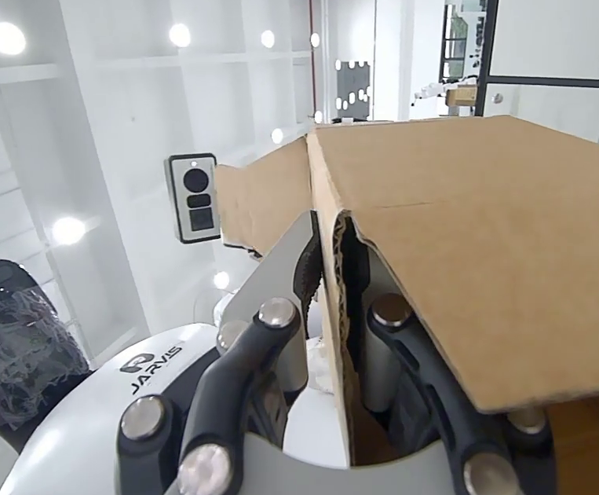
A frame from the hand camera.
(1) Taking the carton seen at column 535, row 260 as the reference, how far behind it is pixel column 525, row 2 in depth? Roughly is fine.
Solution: 0.6 m.
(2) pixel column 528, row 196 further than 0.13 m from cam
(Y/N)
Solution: N.
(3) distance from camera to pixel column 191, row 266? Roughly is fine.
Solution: 5.0 m.
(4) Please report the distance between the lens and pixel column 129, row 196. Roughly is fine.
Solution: 4.2 m.
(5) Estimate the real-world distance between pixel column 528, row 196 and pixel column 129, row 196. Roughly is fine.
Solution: 4.5 m.
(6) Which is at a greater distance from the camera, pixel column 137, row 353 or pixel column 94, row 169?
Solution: Pixel column 94, row 169.
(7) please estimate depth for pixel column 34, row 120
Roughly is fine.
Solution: 3.7 m.
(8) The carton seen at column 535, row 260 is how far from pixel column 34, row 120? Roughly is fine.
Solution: 4.6 m.
